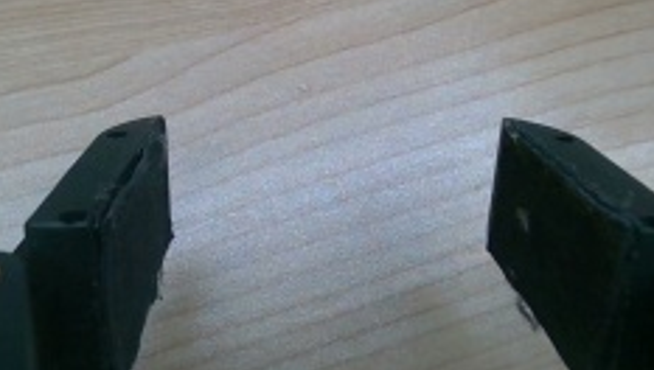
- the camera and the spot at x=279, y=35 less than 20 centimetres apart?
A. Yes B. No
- A
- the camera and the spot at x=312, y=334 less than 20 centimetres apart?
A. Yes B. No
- A
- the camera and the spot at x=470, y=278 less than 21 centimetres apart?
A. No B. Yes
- B
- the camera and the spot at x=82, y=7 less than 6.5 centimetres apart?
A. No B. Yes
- A
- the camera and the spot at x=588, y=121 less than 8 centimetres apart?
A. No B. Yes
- A
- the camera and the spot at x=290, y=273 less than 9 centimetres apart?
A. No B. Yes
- A
